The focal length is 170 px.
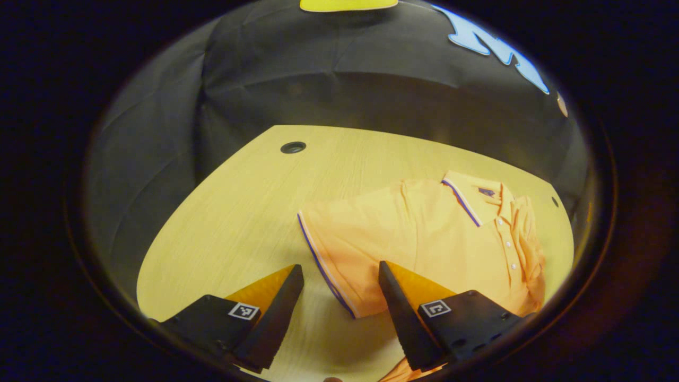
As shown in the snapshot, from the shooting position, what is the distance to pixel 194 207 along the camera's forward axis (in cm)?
21.2

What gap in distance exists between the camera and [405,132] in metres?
0.410

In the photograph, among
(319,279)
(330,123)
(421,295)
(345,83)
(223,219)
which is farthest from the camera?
(330,123)

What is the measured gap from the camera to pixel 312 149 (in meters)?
0.347

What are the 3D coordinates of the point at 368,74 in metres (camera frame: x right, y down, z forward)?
(0.071, -0.336, 0.314)

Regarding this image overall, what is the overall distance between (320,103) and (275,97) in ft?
0.505

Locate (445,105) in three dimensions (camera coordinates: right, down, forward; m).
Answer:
(0.270, -0.256, 0.313)

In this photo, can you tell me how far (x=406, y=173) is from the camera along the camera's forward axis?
0.293m

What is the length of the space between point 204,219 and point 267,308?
21.1cm

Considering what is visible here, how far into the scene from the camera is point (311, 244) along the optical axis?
179 mm

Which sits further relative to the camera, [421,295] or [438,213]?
[438,213]

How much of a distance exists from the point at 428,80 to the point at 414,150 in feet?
0.713

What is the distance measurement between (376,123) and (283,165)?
280 mm

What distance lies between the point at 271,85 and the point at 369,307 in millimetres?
609

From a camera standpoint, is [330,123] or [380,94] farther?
[330,123]

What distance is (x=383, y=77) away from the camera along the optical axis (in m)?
0.311

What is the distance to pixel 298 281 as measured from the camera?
12.5 cm

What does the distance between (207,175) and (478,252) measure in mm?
1010

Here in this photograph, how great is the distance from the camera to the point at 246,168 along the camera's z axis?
0.968 feet

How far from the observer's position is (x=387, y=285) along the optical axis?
112 millimetres

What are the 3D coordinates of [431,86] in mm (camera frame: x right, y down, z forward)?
(223, -300, 288)

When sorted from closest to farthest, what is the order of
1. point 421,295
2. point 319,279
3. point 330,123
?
point 421,295
point 319,279
point 330,123

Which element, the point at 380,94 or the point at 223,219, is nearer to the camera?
the point at 223,219
